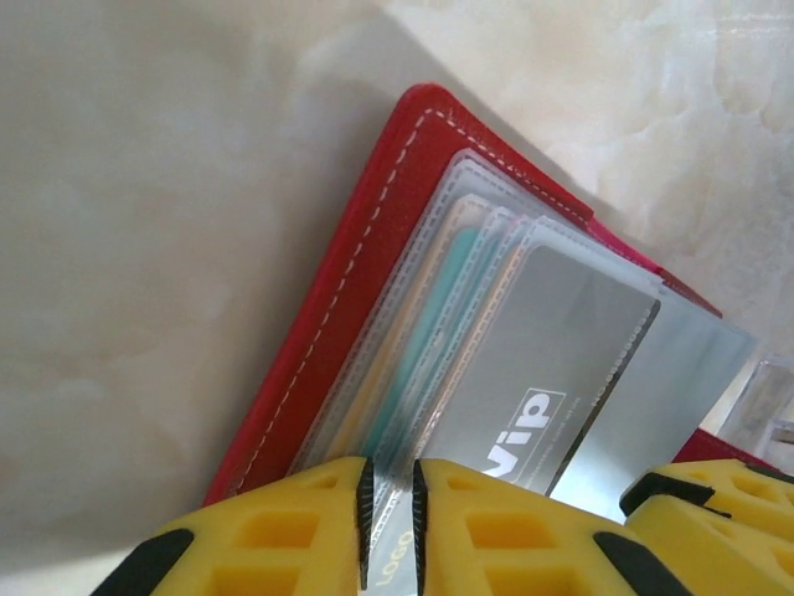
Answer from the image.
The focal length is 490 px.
Before grasping the red card holder at 428,127, what lateral and vertical alignment move is needed (metres)? 0.005 m right, 0.064 m up
